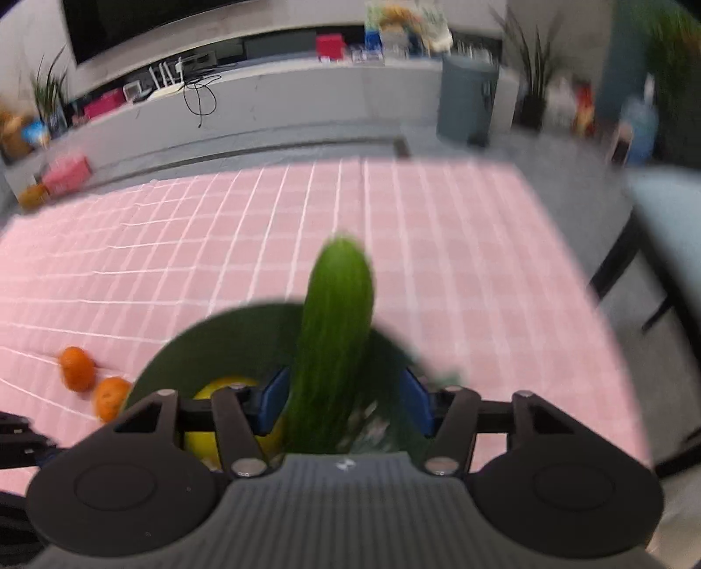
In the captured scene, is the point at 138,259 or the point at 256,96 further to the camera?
the point at 256,96

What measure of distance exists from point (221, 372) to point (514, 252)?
318 millimetres

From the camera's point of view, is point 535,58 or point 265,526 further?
point 535,58

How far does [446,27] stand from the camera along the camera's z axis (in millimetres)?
1188

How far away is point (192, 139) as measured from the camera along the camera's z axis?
1.461 metres

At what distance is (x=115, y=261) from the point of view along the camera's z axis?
36.0 cm

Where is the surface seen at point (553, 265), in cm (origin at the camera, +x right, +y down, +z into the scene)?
(23.5, -3.4, 32.0)

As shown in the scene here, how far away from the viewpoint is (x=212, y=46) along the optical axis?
4.198 ft

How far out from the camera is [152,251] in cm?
36.4

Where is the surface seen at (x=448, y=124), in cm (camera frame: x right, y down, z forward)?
(46.2, -77.5, 129.4)

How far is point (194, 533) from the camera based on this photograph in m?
0.036

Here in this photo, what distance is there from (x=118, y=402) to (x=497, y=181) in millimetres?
521

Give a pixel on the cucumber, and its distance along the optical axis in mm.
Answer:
(335, 342), 146 mm

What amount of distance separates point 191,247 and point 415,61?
1.501 metres

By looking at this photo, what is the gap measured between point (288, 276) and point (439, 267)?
15.3cm

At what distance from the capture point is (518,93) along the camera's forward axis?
1.346 m

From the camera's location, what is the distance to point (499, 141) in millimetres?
1381

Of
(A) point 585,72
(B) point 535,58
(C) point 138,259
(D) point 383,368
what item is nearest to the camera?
(D) point 383,368
